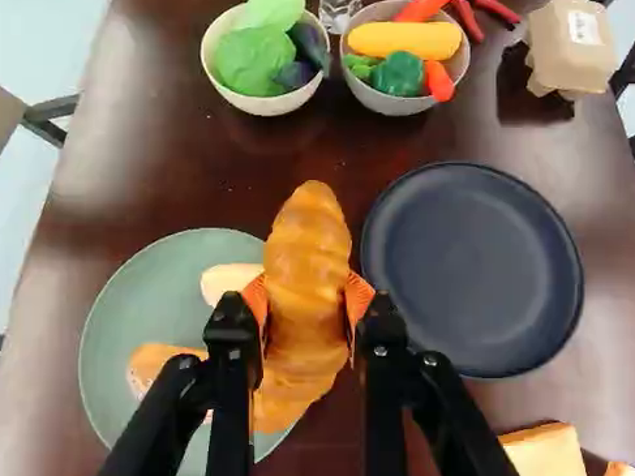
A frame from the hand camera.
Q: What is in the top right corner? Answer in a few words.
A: A small brown carton
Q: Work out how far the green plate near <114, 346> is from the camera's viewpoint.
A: 33.7cm
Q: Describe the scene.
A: A gripper with black fingers and orange tips holds a golden-brown bread-like item above a dark wooden table. Below it are a pale green plate with more food items and an empty dark plate. Two bowls of colorful toy-like vegetables and a small brown carton sit at the far side.
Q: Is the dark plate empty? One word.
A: Yes
